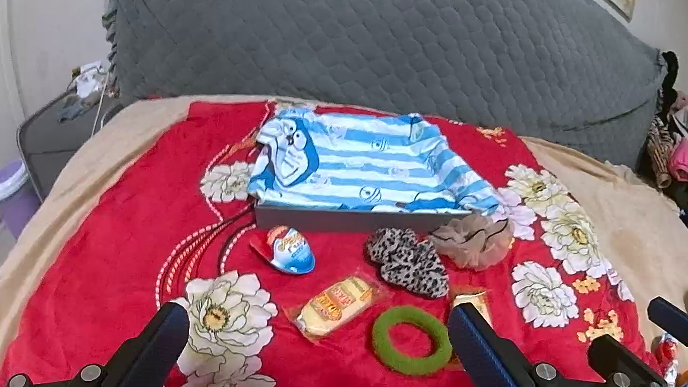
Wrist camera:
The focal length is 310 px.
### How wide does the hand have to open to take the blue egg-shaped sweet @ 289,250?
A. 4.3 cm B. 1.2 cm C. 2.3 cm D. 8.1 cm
A. 4.3 cm

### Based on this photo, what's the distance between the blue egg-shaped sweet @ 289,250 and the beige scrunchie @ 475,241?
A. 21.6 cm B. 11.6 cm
A. 21.6 cm

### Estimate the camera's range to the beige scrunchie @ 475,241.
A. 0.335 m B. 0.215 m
A. 0.335 m

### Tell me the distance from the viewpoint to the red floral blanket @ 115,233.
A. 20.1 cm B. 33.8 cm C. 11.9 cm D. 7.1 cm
B. 33.8 cm

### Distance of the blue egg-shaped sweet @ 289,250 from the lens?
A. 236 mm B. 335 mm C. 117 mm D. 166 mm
B. 335 mm

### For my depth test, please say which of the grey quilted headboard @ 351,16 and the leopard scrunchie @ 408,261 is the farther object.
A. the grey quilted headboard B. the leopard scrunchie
A. the grey quilted headboard

